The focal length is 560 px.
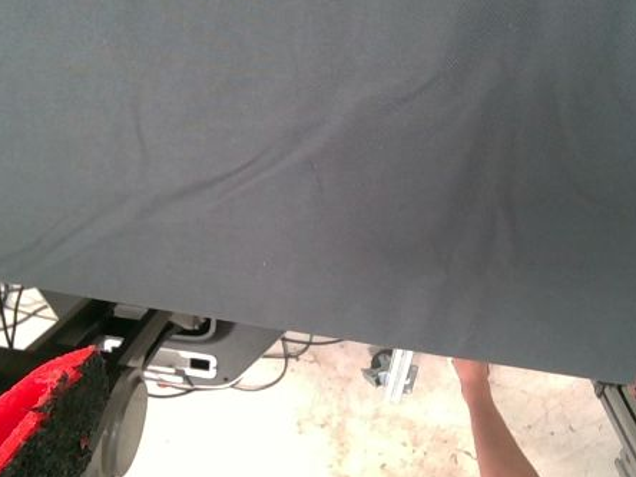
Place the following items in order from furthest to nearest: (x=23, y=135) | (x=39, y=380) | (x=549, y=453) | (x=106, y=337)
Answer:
(x=549, y=453) → (x=106, y=337) → (x=23, y=135) → (x=39, y=380)

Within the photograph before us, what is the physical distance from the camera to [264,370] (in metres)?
1.548

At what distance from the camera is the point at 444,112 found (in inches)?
8.92

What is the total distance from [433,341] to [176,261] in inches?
5.35

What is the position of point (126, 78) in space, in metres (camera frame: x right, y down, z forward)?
(-0.078, -0.065, 0.226)

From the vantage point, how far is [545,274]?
26.3cm

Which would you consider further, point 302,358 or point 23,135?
point 302,358

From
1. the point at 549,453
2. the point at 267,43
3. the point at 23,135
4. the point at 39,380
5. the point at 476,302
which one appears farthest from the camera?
the point at 549,453

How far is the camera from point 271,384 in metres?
1.571

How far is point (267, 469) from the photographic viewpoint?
1.745 m

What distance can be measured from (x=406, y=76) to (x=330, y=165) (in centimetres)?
4.9

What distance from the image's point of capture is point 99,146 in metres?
0.241

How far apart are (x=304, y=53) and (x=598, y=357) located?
21.4 cm

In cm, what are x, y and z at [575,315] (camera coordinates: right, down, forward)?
(12.9, 3.9, 27.3)

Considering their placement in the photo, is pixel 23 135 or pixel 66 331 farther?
pixel 66 331

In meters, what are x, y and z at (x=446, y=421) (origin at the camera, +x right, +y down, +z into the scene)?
(0.376, 0.539, 1.614)

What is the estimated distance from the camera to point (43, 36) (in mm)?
219

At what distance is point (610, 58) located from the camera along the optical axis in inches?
8.39

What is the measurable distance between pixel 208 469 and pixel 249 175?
68.06 inches

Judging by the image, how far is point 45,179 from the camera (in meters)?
0.250

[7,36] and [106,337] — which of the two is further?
[106,337]

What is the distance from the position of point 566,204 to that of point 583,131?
0.034 meters

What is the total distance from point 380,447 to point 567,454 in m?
0.578
